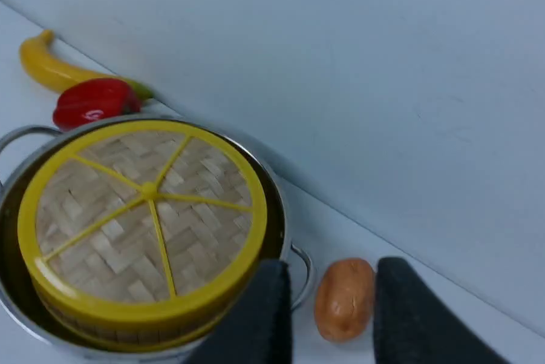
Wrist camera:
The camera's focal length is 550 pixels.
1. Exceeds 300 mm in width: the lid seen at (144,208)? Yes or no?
no
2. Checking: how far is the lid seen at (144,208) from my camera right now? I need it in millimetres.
503 mm
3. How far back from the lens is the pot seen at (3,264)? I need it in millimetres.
473 mm
